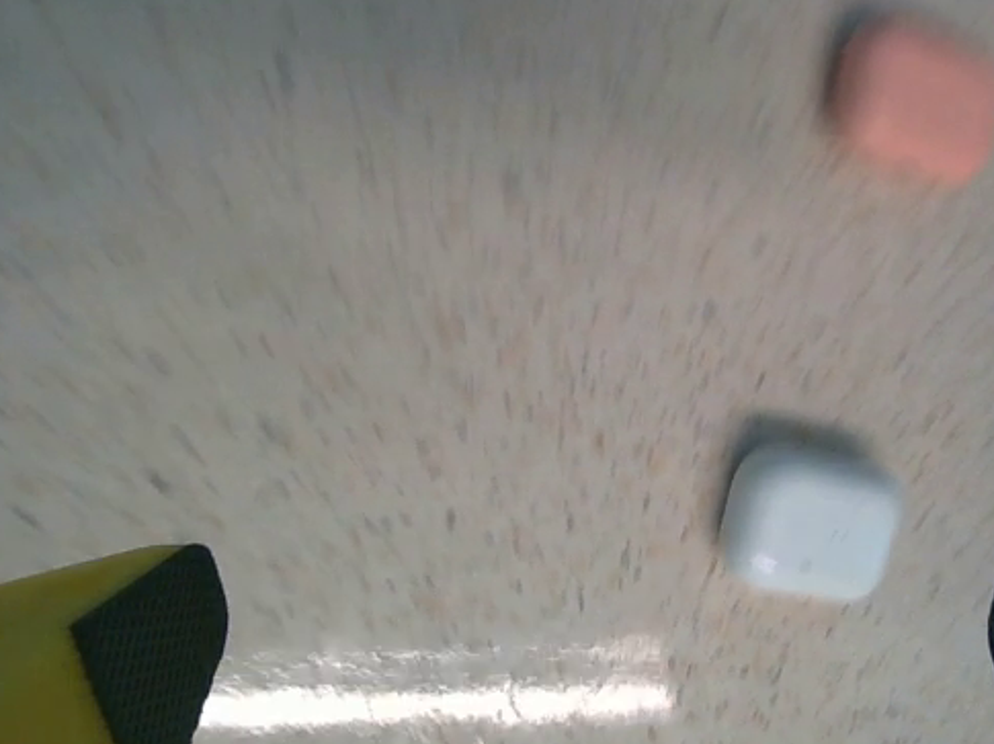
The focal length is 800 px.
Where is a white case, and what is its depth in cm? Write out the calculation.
Location: (814, 517)
Opposite edges: (792, 593), (827, 454)
Apparent size = √((827 - 792)² + (593 - 454)²) = 143 px
True size ≈ 4.3 cm
Distance from the camera = focal length × true size / apparent size = 800 × 4.3 / 143 = 24.1 cm
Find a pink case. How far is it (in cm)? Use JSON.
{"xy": [917, 101], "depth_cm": 24.6}
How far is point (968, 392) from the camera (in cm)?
28.5
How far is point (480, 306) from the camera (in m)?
0.219
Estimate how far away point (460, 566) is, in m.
0.220
